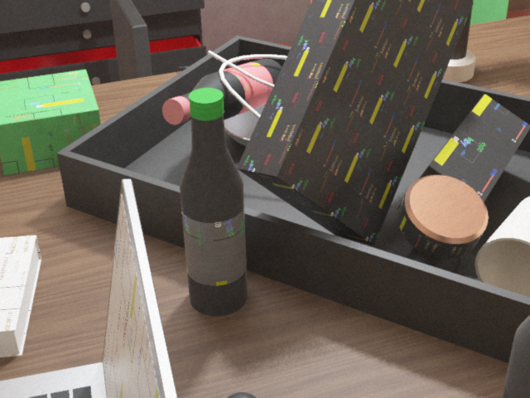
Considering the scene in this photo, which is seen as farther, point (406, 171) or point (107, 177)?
point (406, 171)

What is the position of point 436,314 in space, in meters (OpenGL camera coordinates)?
(0.163, -0.110, -0.769)

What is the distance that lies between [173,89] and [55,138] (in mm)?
171

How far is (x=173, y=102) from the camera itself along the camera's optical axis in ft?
3.051

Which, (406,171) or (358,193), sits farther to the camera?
(406,171)

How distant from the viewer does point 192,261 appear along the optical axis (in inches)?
30.96

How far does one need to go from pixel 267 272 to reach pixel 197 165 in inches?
7.03

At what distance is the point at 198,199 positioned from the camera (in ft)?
2.424

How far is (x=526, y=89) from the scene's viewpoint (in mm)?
1226

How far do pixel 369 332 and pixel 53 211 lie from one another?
1.370 ft

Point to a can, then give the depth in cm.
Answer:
(442, 216), 79.3 cm

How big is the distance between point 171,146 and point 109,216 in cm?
18.0

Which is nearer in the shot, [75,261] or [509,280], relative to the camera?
[509,280]

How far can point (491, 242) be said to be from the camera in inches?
31.22

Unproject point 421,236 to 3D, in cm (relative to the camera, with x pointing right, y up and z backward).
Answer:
(15.3, -3.7, -78.8)

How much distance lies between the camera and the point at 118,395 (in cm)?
63.5

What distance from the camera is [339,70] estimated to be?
0.795 metres

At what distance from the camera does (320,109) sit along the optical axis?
2.578ft
